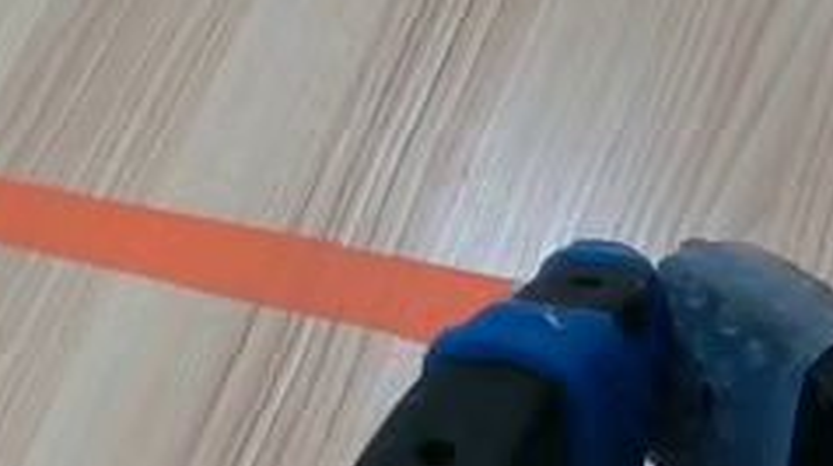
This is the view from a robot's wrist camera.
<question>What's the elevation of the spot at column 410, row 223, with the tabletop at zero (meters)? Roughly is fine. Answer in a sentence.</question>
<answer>It's 0.00 m up.</answer>
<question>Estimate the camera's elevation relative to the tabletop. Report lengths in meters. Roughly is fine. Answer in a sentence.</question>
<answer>It's 0.26 m up.</answer>
